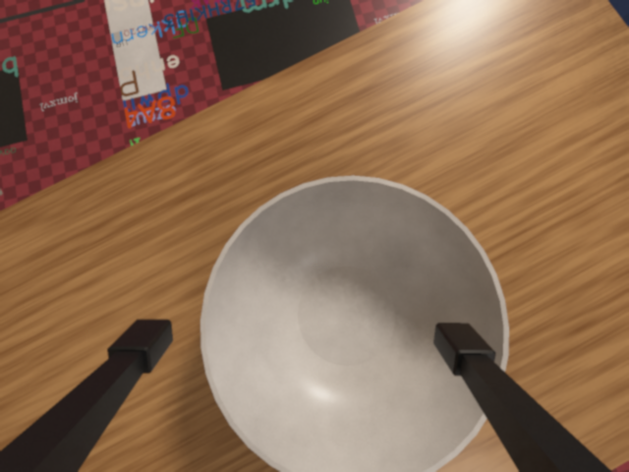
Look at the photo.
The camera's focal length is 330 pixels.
Is the point at (383, 54) less than 50 cm from where the fingers end? True or false? -> True.
On which side, left or right, of the fingers is the bowl at (348, 328)? -> right
Relative to where the hand is now, is the point at (125, 60) left or right? -> left
